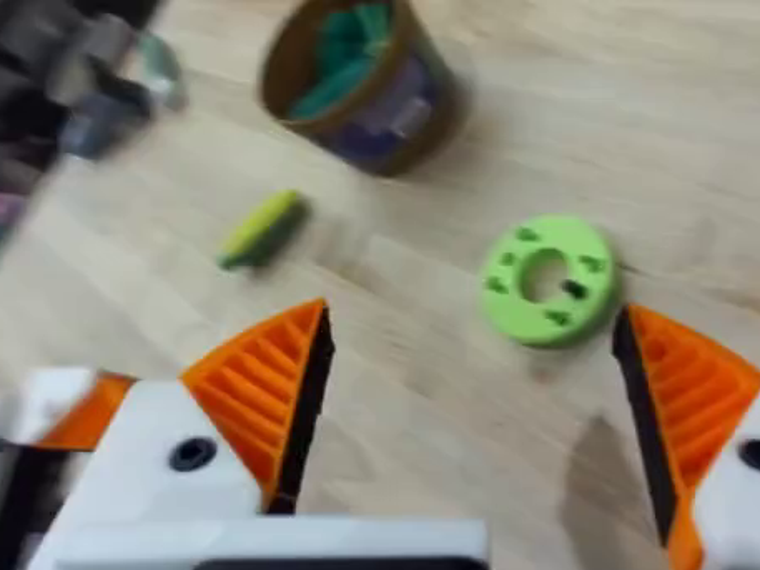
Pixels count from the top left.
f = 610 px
Input: Width of the green disc please. (in millimeters)
Output: 88 millimeters
Input: depth from camera for the bucket
(in millimeters)
Output: 455 millimeters
